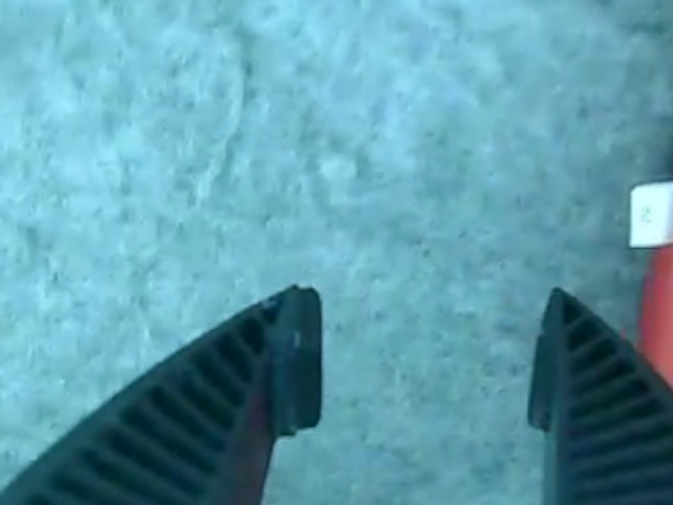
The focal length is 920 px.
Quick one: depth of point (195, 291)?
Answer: 25.2cm
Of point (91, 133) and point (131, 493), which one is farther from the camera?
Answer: point (91, 133)
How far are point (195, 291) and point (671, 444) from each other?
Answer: 17.1cm
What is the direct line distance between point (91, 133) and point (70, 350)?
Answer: 6.2cm
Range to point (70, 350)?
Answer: 26.0cm
